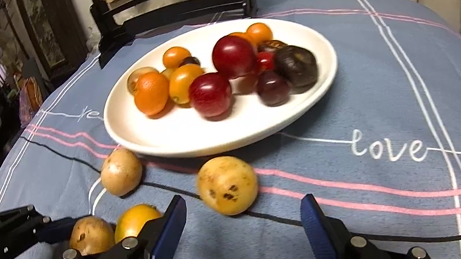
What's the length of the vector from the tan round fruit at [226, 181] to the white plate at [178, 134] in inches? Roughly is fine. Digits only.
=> 4
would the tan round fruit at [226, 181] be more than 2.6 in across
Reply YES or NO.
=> NO
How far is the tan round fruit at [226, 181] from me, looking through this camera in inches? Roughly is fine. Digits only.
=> 5
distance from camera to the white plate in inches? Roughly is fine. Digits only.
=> 8
